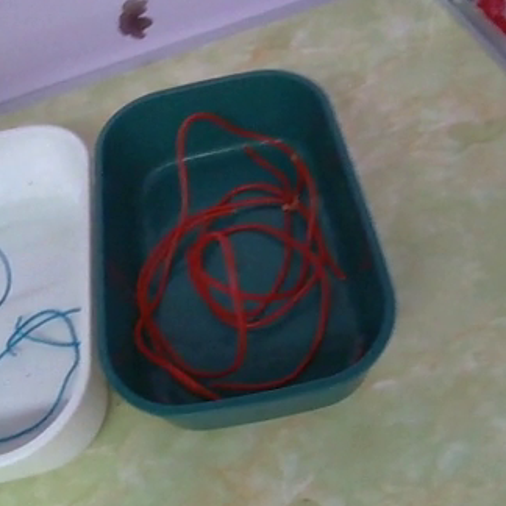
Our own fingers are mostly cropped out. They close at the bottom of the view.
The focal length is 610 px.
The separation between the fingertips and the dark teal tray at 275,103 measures 15.2 inches.
